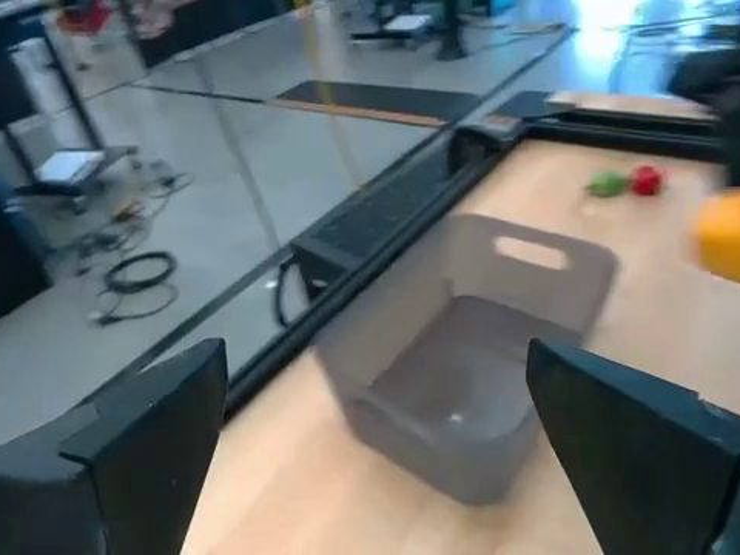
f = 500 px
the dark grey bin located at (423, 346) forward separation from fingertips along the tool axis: 27.7 cm.
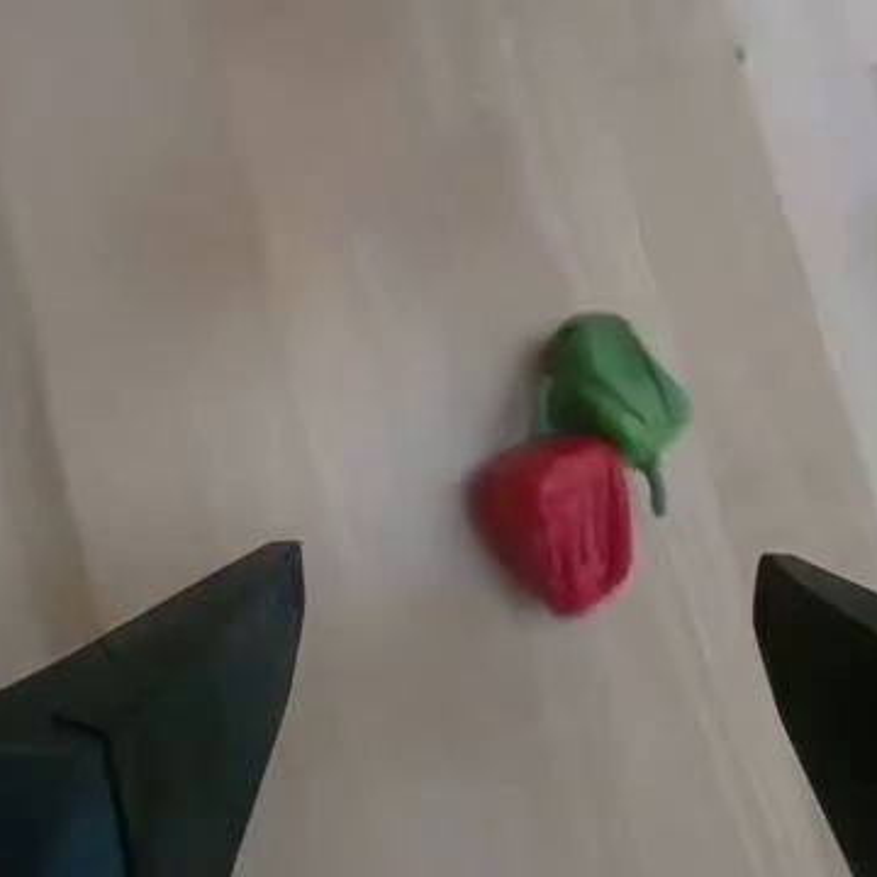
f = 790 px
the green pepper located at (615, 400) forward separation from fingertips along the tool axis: 5.6 cm.
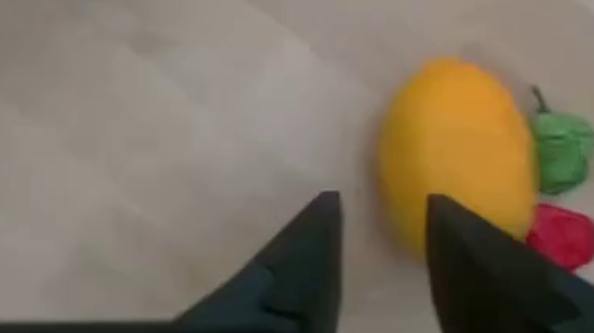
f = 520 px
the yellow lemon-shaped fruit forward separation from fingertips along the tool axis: 6.1 cm.
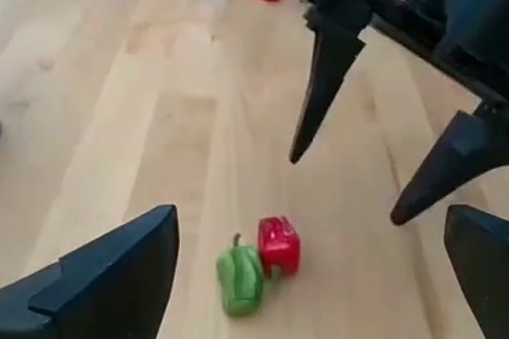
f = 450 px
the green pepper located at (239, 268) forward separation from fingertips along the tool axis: 11.0 cm.
